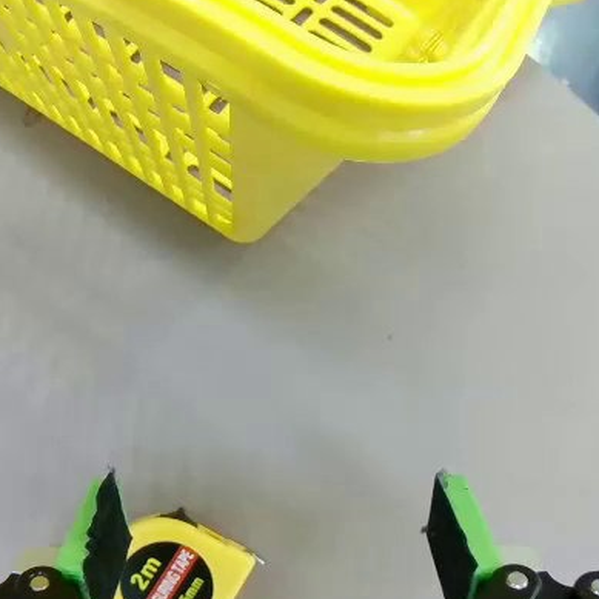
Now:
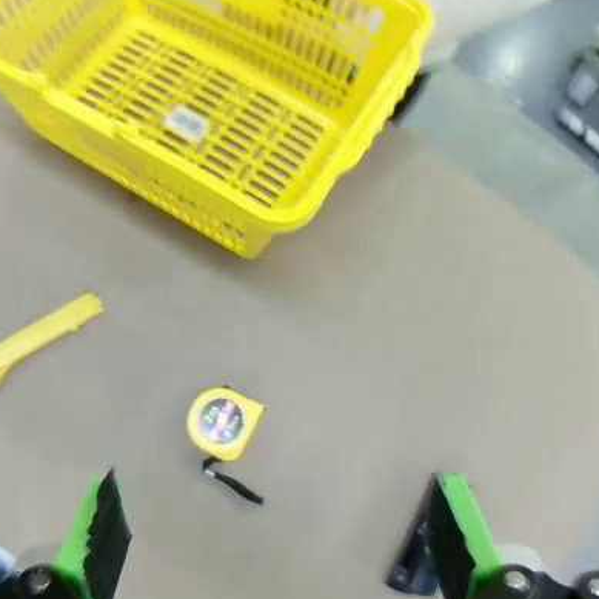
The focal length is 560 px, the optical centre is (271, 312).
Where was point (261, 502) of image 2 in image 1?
out of view
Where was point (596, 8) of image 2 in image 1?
out of view
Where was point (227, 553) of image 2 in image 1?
out of view
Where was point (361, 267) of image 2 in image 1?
[456, 275]
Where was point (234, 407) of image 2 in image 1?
[195, 561]
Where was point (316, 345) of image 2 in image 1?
[366, 428]
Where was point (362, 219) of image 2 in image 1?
[460, 184]
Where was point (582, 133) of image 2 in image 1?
out of view
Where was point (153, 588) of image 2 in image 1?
out of view
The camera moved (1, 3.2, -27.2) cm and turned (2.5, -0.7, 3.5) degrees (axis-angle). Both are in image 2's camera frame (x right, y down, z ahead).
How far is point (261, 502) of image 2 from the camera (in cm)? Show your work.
Match in image 1: out of view, so can't triangulate
Depth by eye ≈ 47.9 cm
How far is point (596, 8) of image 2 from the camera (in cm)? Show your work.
Match in image 1: out of view, so can't triangulate
Depth by eye ≈ 199.0 cm
